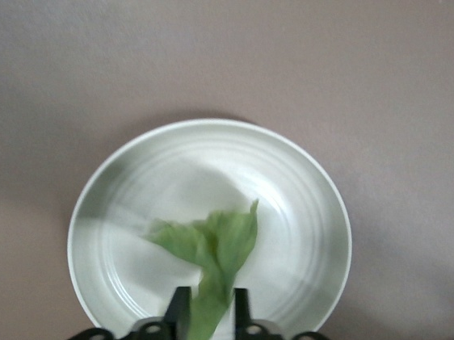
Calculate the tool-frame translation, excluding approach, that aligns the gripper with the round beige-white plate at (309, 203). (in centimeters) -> Right by 6.6 cm and up by 5.3 cm.
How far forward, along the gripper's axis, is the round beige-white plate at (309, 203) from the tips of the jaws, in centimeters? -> 6.2 cm.
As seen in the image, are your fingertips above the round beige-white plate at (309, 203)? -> Nope.
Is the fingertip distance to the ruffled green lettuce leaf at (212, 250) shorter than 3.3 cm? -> Nope.
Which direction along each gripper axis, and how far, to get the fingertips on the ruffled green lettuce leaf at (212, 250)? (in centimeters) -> Left by 0.2 cm, up by 2.4 cm and forward by 4.0 cm.
